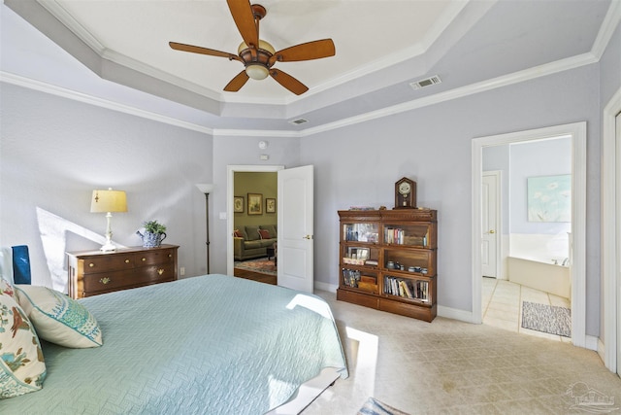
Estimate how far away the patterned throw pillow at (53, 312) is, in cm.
129.5
